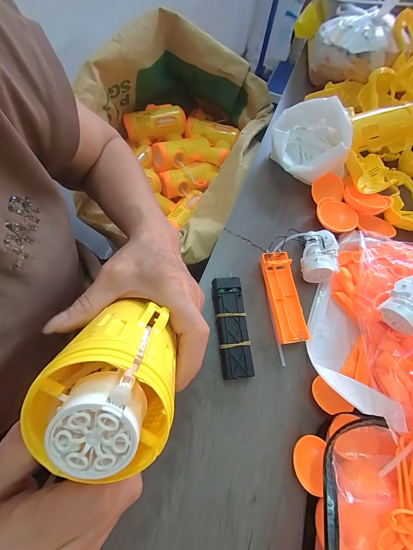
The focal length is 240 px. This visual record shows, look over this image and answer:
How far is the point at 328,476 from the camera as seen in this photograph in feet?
0.647

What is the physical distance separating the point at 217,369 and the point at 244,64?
1.963ft

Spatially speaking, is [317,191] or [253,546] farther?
[317,191]

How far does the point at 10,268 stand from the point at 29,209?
4.9 cm

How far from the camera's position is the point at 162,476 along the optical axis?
0.723 ft

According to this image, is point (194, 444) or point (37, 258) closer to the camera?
point (37, 258)

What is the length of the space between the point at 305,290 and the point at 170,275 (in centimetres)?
21.8

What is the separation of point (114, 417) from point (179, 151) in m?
0.524

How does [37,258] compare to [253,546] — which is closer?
[37,258]

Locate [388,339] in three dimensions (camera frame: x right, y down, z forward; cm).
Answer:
(19.7, 7.0, 25.7)

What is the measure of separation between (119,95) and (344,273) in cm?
53.6

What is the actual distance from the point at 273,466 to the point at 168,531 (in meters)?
0.107

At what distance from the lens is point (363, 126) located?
36.7cm

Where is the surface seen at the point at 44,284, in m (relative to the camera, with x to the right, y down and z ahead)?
(-0.126, 0.008, 0.186)

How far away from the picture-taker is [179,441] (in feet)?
0.767

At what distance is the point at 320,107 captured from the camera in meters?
0.360

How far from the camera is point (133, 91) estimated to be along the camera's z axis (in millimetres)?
501

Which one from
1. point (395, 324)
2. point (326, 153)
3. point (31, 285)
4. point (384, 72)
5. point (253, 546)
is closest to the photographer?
point (31, 285)

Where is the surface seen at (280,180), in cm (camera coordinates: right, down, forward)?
(12.1, -15.5, 38.8)

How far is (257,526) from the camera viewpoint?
0.699 feet

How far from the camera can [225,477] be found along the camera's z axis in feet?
0.738

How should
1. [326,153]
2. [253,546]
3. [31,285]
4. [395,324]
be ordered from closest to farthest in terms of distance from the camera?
[31,285]
[253,546]
[395,324]
[326,153]

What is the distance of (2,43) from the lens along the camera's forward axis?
157 millimetres
